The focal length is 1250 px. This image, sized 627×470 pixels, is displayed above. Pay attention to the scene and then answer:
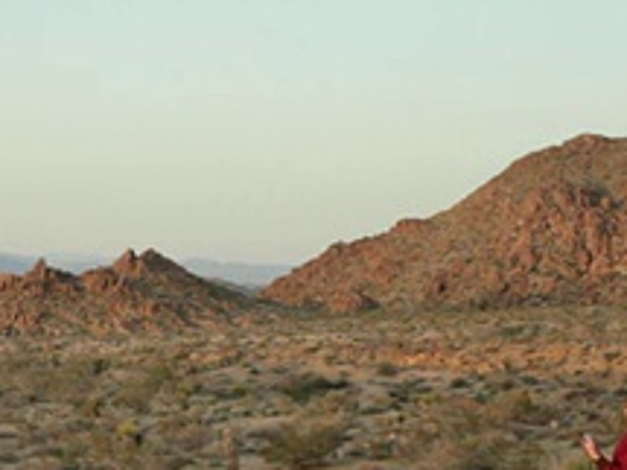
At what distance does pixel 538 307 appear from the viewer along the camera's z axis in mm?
67817

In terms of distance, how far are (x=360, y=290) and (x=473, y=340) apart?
29.9 m

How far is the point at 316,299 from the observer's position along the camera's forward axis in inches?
3165

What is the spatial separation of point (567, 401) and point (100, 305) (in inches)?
1661

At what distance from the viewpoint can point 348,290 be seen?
7938 centimetres

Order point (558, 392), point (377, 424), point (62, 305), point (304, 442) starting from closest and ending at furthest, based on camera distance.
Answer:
point (304, 442) → point (377, 424) → point (558, 392) → point (62, 305)

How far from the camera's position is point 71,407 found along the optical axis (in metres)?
34.3

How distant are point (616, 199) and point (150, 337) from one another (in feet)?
101

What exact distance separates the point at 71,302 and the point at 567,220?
2928cm

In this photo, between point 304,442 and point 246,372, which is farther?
point 246,372

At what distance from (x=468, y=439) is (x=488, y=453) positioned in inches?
71.5

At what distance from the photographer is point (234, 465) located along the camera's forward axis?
23974 millimetres

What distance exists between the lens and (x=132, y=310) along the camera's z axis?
6970 cm

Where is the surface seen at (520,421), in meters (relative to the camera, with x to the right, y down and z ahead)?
(4.73, 4.35, 29.75)

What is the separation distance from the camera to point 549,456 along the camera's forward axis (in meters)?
24.5

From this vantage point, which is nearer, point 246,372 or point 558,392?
point 558,392

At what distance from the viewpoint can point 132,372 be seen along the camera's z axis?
42912mm

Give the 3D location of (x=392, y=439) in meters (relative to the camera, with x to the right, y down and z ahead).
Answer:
(1.65, 4.39, 27.12)

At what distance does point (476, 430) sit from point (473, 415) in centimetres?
133

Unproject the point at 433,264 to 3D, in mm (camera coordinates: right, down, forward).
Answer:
(7151, 1849, 78364)

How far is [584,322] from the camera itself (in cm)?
5540

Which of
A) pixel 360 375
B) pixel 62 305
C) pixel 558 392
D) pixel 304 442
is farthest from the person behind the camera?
pixel 62 305
